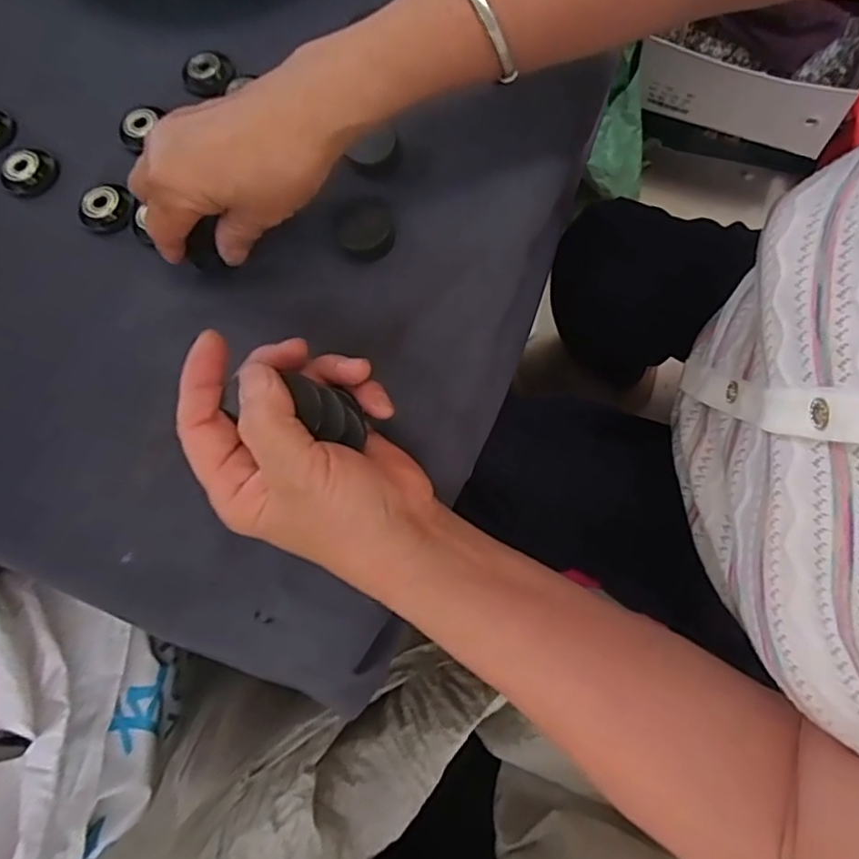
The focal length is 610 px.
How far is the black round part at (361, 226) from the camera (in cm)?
35.7
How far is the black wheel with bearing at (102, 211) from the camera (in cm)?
37.0
